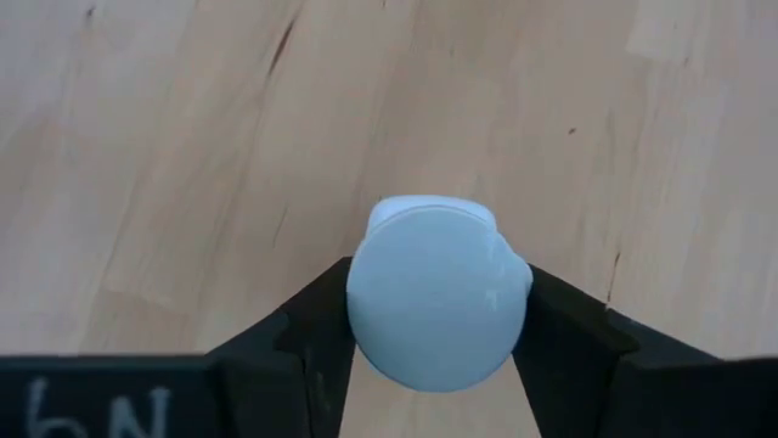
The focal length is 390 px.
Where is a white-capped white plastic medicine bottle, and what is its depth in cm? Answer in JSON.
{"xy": [439, 303], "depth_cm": 8.3}
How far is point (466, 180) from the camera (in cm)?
16.7
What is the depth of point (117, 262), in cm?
16.7
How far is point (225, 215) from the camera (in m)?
0.167
